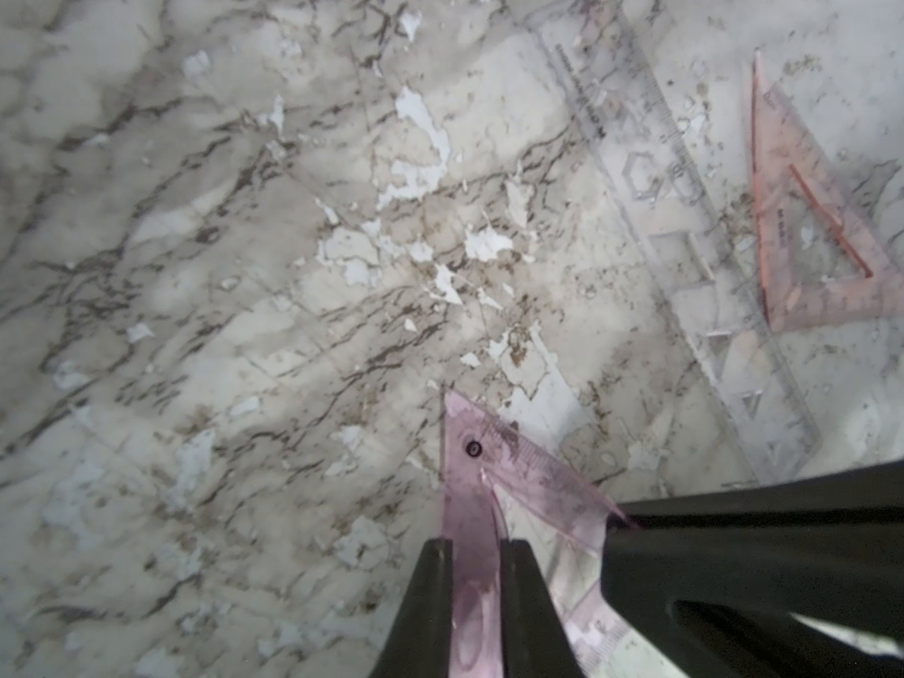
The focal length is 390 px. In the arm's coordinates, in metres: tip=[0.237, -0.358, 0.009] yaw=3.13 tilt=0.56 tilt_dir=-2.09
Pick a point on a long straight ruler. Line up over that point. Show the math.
Long straight ruler: pixel (582, 32)
Going straight down, the gripper lands at: (471, 558)
Offset right in the picture ≈ 0.032 m
Offset up in the picture ≈ 0.127 m
Picture right, in the arm's axes = (cos(yaw), sin(yaw)) = (cos(3.13), sin(3.13)) = (-1.000, 0.012)
Picture up, in the arm's axes = (-sin(yaw), cos(yaw)) = (-0.012, -1.000)
Move = offset right · picture right + offset up · picture up = 0.032 · (-1.000, 0.012) + 0.127 · (-0.012, -1.000) = (-0.034, -0.127) m
Target = tip + move = (0.237, -0.358) + (-0.034, -0.127) = (0.203, -0.485) m
Distance to move = √((-0.034)² + (-0.127)²) = 0.131 m
Lined up before moving (within 0.02 m)? 0.131 ≥ 0.02, so no
